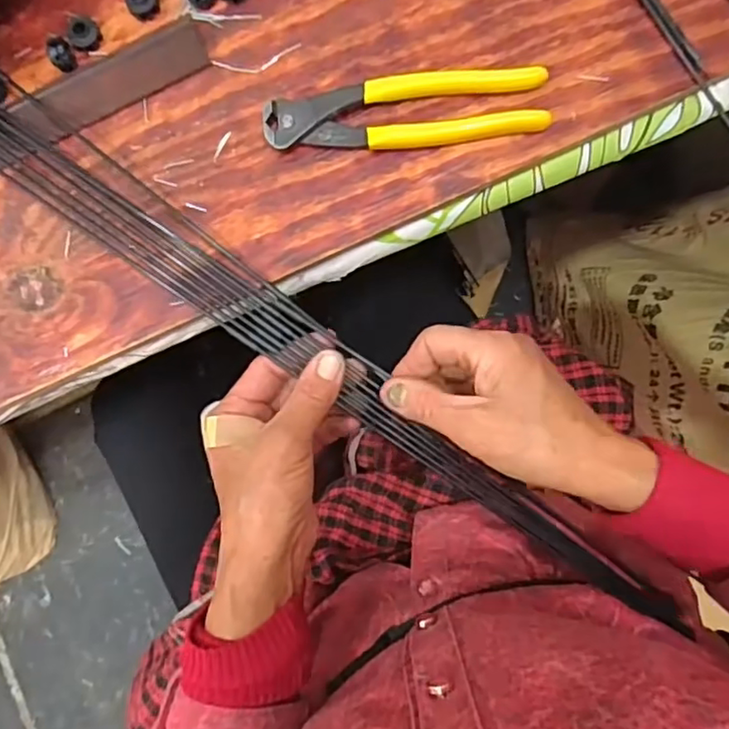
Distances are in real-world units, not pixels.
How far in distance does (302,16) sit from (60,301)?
0.231 m

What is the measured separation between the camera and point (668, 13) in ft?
1.199

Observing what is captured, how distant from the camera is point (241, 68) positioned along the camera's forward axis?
1.249 feet

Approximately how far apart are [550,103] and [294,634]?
0.340m

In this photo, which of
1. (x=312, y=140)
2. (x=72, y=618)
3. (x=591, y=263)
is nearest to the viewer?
(x=312, y=140)

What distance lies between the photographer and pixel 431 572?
16.59 inches

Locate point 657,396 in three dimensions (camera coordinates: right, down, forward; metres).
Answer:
(0.369, 0.040, 0.778)

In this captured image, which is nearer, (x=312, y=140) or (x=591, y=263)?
(x=312, y=140)

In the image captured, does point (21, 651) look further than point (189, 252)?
Yes

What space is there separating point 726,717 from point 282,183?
12.98 inches

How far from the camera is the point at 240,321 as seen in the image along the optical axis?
1.206 ft

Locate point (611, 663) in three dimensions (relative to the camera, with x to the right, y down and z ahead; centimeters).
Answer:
(9.4, 11.4, 23.5)

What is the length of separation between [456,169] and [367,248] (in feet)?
0.240

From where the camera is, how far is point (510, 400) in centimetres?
31.3

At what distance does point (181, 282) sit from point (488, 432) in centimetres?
20.2

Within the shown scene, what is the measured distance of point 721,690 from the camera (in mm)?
197

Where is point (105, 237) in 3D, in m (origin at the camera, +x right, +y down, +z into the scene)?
(-0.157, -0.077, 0.372)

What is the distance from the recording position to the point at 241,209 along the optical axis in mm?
375

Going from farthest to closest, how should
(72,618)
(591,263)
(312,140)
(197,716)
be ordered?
(72,618) → (591,263) → (312,140) → (197,716)

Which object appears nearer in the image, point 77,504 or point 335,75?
point 335,75

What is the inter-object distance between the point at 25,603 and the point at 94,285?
1058mm

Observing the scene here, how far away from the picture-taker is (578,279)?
0.932 m

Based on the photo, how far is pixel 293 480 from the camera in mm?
327
